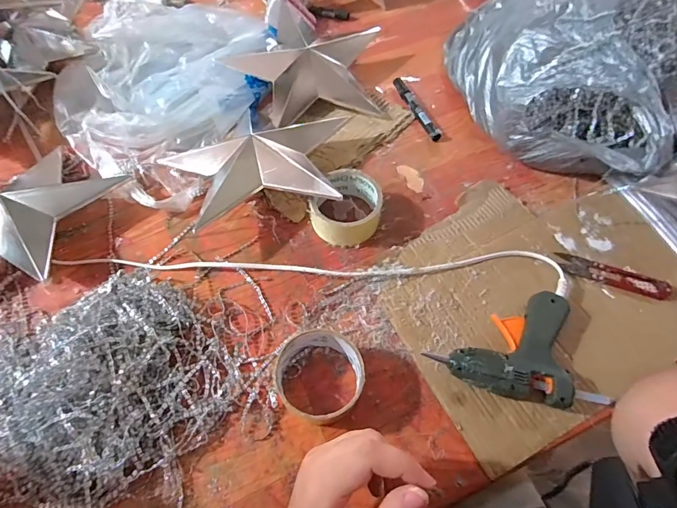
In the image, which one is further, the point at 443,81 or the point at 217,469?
the point at 443,81

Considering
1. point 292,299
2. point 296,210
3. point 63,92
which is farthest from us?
point 63,92

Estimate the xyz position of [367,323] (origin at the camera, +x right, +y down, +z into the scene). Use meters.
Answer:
(0.031, 0.076, 0.420)

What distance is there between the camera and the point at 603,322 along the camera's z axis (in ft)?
1.382

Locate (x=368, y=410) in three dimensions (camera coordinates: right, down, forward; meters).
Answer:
(0.028, 0.155, 0.377)

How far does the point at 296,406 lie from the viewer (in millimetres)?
374

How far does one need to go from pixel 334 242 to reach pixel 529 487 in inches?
15.10

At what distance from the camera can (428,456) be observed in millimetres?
353

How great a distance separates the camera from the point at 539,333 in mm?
385

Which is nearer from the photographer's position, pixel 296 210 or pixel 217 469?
pixel 217 469

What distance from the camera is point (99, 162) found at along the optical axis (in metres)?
0.527

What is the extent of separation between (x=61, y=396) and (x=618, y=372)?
529 mm

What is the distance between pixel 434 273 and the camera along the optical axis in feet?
1.468

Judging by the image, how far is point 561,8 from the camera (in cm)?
45.2

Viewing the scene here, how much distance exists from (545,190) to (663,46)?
0.584 ft

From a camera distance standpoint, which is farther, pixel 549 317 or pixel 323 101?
pixel 323 101

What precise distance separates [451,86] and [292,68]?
0.251m

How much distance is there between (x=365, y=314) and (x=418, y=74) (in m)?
0.431

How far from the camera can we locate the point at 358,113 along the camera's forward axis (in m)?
0.581

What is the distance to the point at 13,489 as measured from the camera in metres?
0.326

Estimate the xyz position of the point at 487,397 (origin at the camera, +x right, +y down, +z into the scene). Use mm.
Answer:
(146, 142, 382)

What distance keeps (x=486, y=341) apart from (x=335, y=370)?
16.1 cm

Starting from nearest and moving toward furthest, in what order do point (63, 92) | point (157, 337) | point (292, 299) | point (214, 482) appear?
1. point (214, 482)
2. point (157, 337)
3. point (292, 299)
4. point (63, 92)
